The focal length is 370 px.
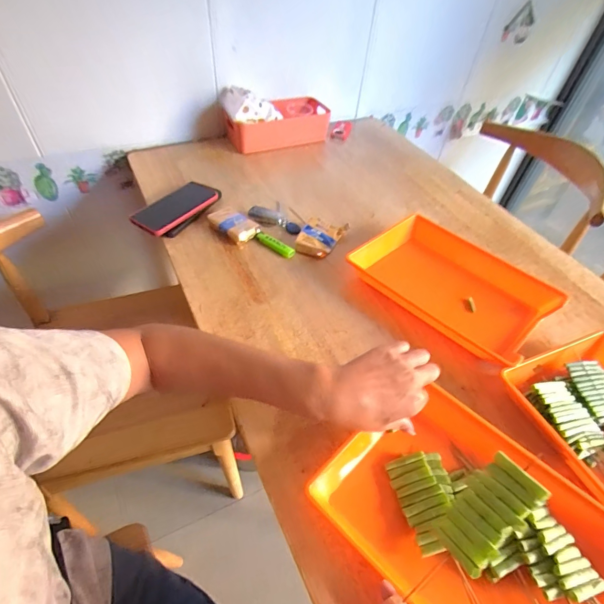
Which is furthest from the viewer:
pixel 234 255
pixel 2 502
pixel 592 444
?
pixel 234 255

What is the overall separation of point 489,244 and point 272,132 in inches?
20.53

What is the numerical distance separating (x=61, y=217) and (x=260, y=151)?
1.516 feet

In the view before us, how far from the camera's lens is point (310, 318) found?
1.797ft

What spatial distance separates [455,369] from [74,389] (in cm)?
45.2

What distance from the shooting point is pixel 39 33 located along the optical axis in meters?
0.604

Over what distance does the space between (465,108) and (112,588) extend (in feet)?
4.635

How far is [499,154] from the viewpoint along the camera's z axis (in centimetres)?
132.0

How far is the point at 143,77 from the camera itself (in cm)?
65.5

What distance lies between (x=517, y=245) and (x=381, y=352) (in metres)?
0.485

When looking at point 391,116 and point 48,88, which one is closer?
point 48,88

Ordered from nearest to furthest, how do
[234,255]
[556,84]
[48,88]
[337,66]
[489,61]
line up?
[234,255] < [48,88] < [337,66] < [489,61] < [556,84]

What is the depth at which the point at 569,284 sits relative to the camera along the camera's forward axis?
63.6cm

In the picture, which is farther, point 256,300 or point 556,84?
point 556,84

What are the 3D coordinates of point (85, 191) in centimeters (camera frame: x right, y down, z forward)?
(-46.8, -23.0, 81.8)

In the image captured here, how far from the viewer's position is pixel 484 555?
24.6 cm

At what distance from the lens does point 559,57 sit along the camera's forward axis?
1185mm

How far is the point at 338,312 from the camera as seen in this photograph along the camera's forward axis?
0.560 m

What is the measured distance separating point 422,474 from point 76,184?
0.855 meters

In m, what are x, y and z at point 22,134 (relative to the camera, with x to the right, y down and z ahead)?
(-0.476, -0.278, 0.655)

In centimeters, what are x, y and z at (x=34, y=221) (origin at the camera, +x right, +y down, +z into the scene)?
(-51.9, -14.9, 72.9)

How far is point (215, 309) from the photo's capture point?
549 mm
